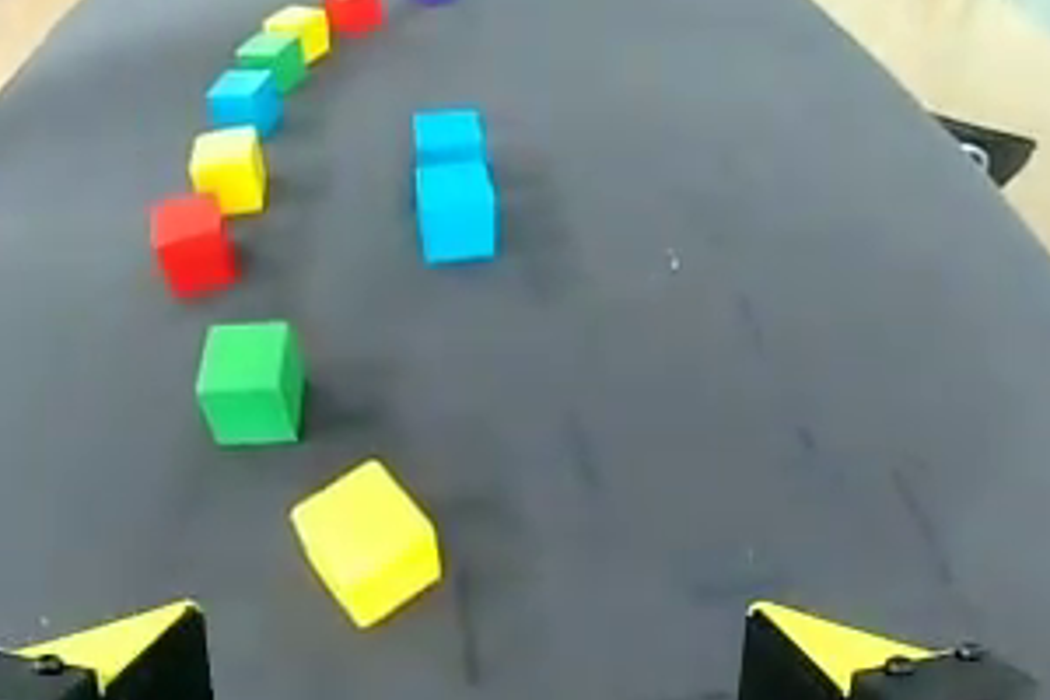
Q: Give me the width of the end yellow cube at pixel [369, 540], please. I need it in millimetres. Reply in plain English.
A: The width across the end yellow cube at pixel [369, 540] works out to 33 millimetres.
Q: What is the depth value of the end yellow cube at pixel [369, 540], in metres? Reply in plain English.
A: Looking through the camera, the end yellow cube at pixel [369, 540] is about 0.190 metres away.
